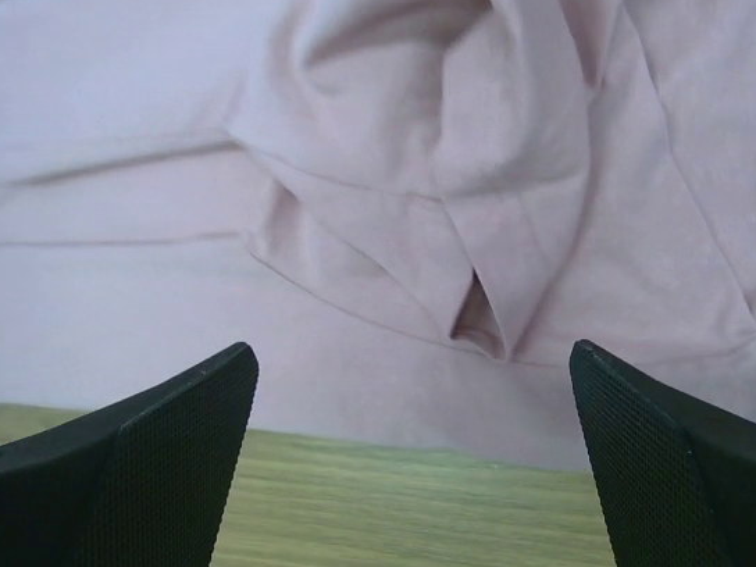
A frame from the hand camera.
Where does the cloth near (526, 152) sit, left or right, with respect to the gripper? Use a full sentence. The lateral correction needed for the cloth near (526, 152) is to the right.
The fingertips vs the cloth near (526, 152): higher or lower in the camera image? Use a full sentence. In the camera image, the fingertips appear lower than the cloth near (526, 152).
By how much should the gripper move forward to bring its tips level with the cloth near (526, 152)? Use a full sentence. In the pointing direction, the distance still to close between the jaws and the cloth near (526, 152) is 98 millimeters.
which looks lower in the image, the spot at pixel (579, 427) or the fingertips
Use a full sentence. In the image, the spot at pixel (579, 427) appears lower than the fingertips.
